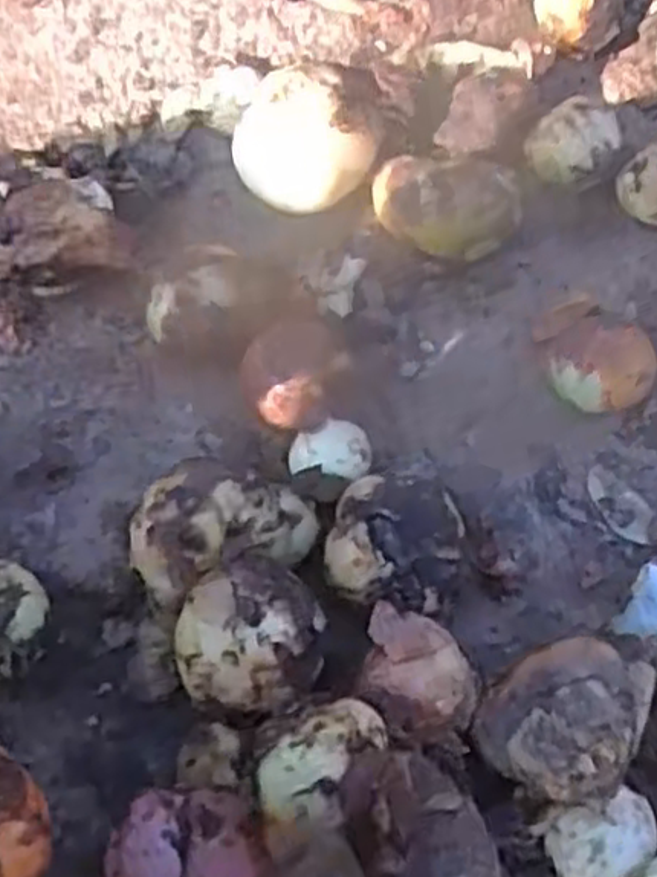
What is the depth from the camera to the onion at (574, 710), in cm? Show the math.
Edges: (607, 642), (530, 794)
Real span across the line of sight: about 7.2 cm
Apparent span = sqrt((607 - 530)^2 + (794 - 642)^2) = 170 px
Focal length: about 1020 px
Distance = focal length * real span / apparent span = 1020 * 7.2 / 170 = 43.2 cm
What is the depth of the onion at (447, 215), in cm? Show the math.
Edges: (373, 208), (522, 208)
Real span across the line of sight: about 8.2 cm
Apparent span = 522 - 373 = 149 px
Distance = focal length * real span / apparent span = 1020 * 8.2 / 149 = 56.1 cm
